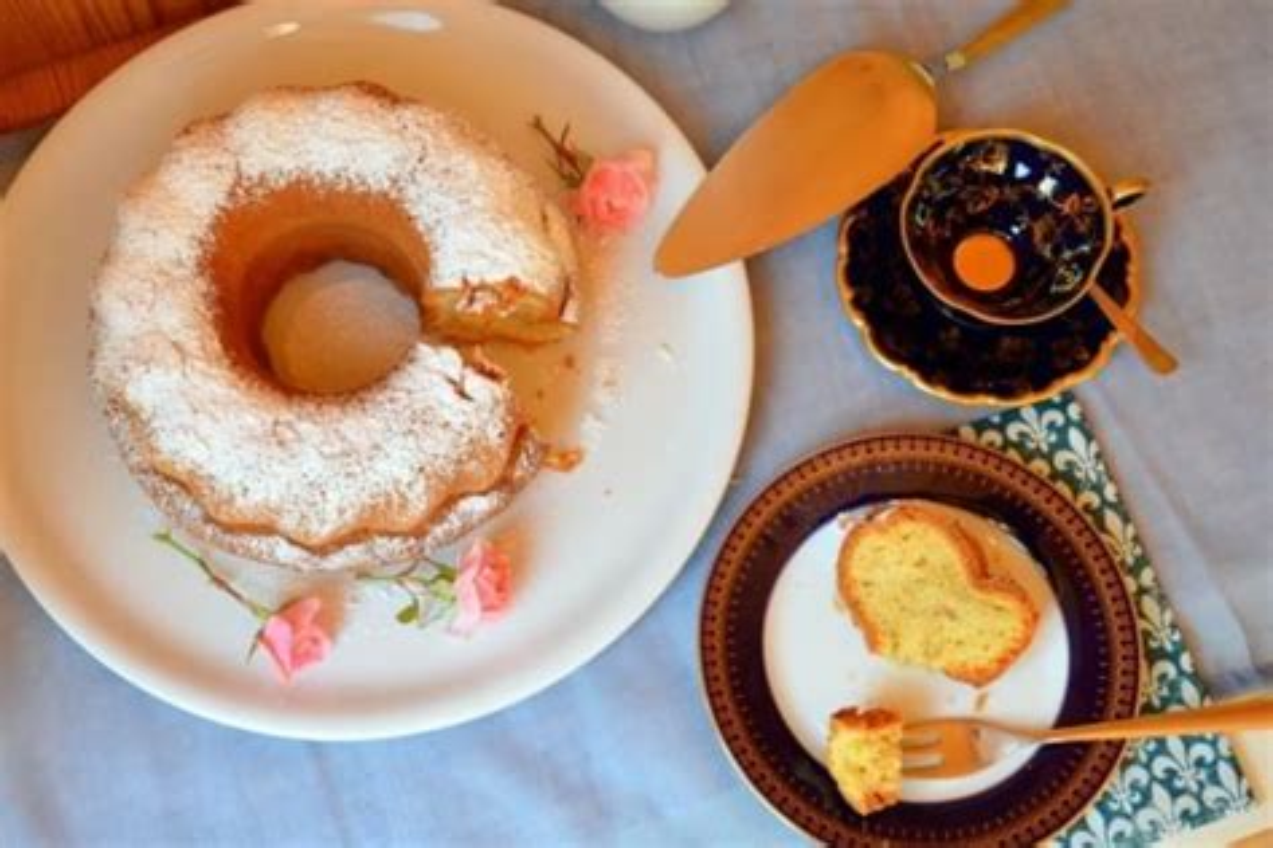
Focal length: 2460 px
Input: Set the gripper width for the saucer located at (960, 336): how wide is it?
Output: 12.5 cm
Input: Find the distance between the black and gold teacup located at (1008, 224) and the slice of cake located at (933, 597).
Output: 17.2 cm
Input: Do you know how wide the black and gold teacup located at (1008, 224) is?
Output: 8.6 cm
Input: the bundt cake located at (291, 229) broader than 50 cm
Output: no
